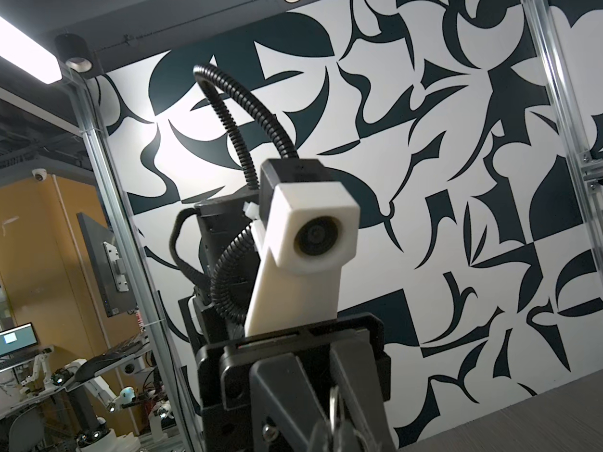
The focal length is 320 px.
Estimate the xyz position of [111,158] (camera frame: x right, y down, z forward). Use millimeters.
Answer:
(-422, -138, 788)

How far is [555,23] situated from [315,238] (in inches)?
36.24

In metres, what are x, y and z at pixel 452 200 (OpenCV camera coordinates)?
(0.358, -0.055, 0.738)

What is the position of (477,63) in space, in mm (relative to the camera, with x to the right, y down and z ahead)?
(418, -357, 753)

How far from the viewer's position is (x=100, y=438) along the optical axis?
1.107 m

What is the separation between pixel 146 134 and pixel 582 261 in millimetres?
1060

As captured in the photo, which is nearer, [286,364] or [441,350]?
[286,364]

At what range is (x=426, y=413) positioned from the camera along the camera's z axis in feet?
2.334

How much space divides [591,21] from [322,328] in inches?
33.50

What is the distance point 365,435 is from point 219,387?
0.270 ft

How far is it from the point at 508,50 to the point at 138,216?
3.062 ft

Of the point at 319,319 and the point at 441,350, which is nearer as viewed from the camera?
the point at 319,319

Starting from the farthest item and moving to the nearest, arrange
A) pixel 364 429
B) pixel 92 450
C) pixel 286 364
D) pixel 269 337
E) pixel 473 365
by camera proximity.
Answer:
pixel 92 450, pixel 473 365, pixel 269 337, pixel 286 364, pixel 364 429

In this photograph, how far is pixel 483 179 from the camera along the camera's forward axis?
2.418ft

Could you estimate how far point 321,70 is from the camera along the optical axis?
77.1 cm

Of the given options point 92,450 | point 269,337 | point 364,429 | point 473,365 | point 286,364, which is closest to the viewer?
point 364,429

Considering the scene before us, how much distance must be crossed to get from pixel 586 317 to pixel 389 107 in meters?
0.670

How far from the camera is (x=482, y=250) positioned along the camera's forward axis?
2.388ft

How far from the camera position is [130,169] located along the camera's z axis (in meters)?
0.784

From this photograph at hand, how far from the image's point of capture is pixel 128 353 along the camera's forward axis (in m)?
0.780

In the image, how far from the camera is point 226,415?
16.1cm

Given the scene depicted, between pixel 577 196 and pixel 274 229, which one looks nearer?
pixel 274 229

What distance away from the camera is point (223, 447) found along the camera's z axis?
0.533 ft
